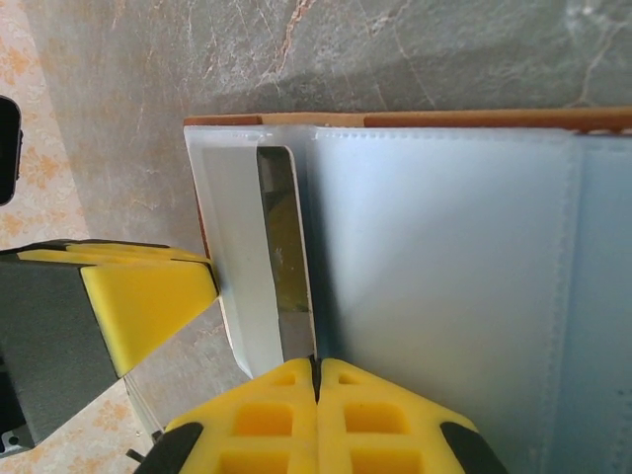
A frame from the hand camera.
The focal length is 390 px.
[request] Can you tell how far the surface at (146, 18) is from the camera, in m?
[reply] 0.169
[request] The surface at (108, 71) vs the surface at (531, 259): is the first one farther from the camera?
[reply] yes
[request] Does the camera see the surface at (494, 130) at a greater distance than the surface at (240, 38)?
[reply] no
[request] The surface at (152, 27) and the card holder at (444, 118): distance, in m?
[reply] 0.153
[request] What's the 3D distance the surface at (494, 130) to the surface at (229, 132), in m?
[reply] 0.077
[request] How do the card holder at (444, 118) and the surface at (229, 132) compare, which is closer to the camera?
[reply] card holder at (444, 118)
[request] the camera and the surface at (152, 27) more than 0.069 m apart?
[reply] yes
